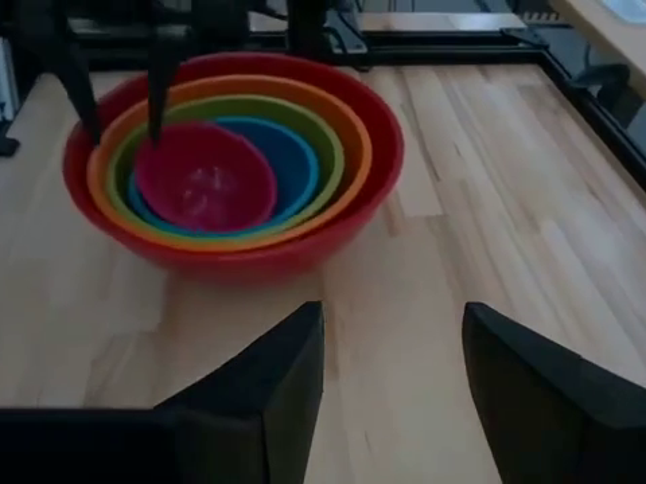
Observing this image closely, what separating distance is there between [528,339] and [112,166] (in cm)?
34.8

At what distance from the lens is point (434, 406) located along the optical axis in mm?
322

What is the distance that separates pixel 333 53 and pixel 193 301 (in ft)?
1.45

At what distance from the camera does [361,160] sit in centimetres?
35.6

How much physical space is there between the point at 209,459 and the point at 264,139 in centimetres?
39.0

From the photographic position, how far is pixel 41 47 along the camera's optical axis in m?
0.29

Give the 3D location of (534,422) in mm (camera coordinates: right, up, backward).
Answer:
(35, -30, -68)

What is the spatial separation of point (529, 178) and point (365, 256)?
0.776 feet

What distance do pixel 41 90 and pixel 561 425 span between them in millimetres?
702

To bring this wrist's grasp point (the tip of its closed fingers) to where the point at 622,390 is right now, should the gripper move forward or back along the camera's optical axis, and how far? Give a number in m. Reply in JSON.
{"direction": "back", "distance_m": 0.048}

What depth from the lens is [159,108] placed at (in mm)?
333

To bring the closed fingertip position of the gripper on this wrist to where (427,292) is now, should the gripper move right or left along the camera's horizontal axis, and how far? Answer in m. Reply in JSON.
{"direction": "right", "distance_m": 0.077}

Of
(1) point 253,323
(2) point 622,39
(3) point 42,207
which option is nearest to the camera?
(1) point 253,323

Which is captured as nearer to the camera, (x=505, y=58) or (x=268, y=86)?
(x=268, y=86)

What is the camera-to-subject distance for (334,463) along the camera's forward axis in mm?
297

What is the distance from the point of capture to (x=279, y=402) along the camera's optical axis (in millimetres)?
65

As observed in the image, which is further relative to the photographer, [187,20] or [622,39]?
[622,39]

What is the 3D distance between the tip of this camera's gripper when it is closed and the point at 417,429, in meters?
0.24

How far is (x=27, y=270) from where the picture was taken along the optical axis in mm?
398

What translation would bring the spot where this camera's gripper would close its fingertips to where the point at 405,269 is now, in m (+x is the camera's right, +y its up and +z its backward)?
(0.061, -0.007, -0.299)

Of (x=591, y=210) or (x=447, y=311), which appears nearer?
(x=447, y=311)

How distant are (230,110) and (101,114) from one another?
0.11 m

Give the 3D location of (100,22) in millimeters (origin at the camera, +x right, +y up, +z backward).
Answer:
(-151, 150, -305)

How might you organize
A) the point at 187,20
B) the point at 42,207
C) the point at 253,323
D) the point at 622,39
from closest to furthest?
the point at 187,20 → the point at 253,323 → the point at 42,207 → the point at 622,39

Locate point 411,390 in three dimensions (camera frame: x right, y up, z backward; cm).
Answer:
(6.8, -11.5, -33.1)

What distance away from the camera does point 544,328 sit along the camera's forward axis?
36.7cm

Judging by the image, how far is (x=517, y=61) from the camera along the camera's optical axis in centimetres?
68.6
